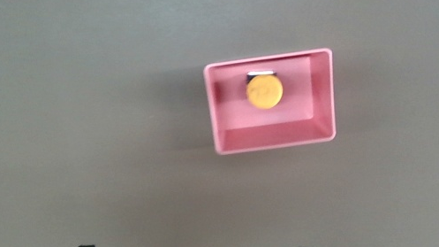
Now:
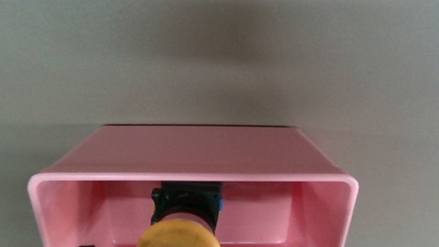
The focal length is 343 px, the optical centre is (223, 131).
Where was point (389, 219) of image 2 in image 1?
[368, 96]
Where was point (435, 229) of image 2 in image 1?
[395, 99]
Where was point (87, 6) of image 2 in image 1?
[207, 10]
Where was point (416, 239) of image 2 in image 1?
[386, 107]
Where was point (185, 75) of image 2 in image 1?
[251, 34]
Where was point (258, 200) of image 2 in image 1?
[295, 93]
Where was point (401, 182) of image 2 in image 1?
[367, 73]
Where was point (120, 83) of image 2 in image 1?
[223, 42]
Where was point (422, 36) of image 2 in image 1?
out of view
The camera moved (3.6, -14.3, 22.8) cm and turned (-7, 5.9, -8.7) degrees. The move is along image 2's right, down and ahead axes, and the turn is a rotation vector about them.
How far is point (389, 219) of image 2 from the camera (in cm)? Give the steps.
In image 1: (368, 96)
Lens distortion: small
Without the rotation = (368, 96) rotated by (7, -5.9, 8.7) degrees = (337, 75)
Parallax in y = 75 - 219 = -144 px
Pixels from centre = 75 - 131 = -56 px
Depth = (focal length * move down - pixels from centre * move ahead) / parallax = (343 * (-14.3) - (-56) * 22.8) / (-144) = (-4904.9 - (-1276.8)) / (-144) = -3628.1 / (-144) = 25.2 cm
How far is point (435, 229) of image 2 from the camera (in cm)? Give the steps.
In image 1: (395, 99)
Lens distortion: small
Without the rotation = (395, 99) rotated by (7, -5.9, 8.7) degrees = (361, 82)
Parallax in y = 82 - 229 = -147 px
Pixels from centre = 82 - 131 = -49 px
Depth = (focal length * move down - pixels from centre * move ahead) / parallax = (343 * (-14.3) - (-49) * 22.8) / (-147) = (-4904.9 - (-1117.2)) / (-147) = -3787.7 / (-147) = 25.8 cm
